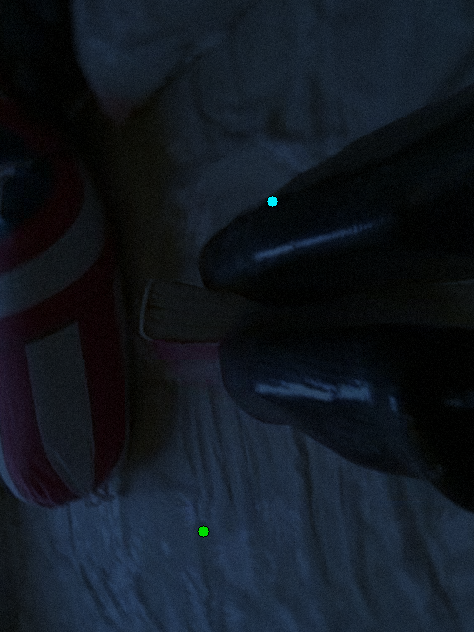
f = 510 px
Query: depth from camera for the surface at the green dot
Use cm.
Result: 65.7 centimetres
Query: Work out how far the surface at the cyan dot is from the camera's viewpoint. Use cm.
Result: 7.4 centimetres
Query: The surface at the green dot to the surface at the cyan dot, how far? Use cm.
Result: 65.9 centimetres
